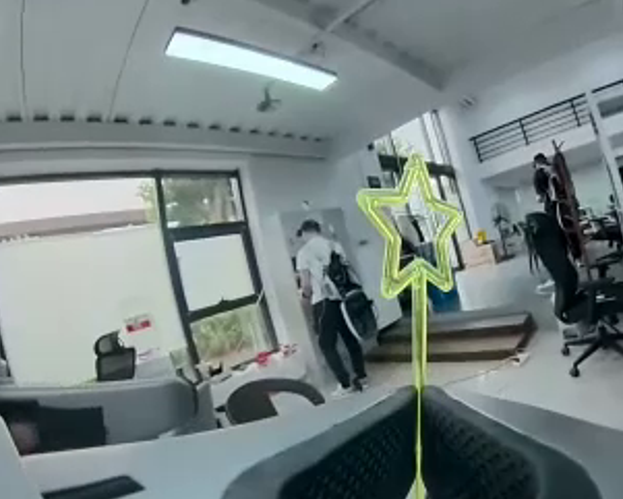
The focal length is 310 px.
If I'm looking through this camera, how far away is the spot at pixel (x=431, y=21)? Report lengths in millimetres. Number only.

1971

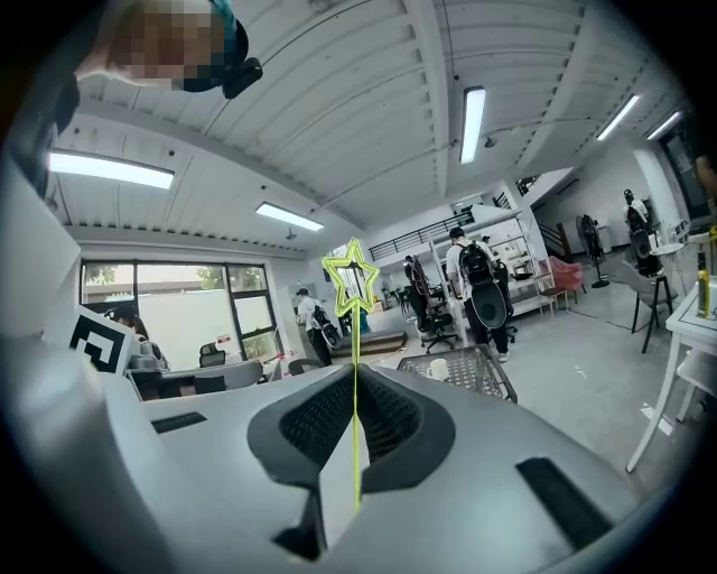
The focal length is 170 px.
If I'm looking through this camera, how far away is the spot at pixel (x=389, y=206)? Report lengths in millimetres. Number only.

3295

